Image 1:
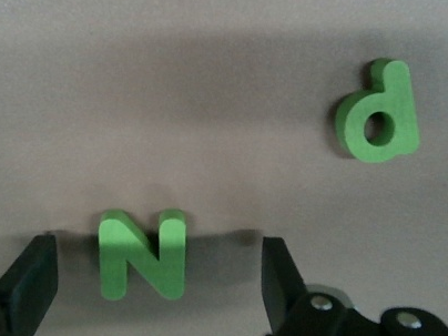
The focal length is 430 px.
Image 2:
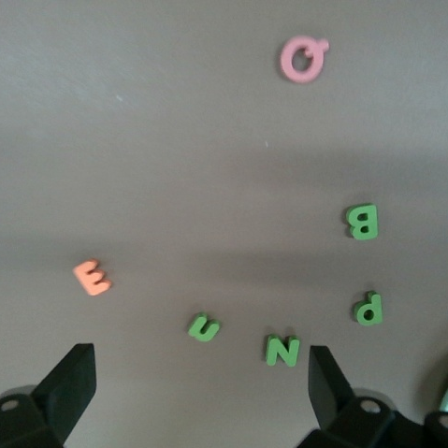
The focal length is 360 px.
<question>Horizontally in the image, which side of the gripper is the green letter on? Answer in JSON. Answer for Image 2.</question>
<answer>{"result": "right"}</answer>
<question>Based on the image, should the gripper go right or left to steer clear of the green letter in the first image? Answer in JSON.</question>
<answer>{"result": "right"}</answer>
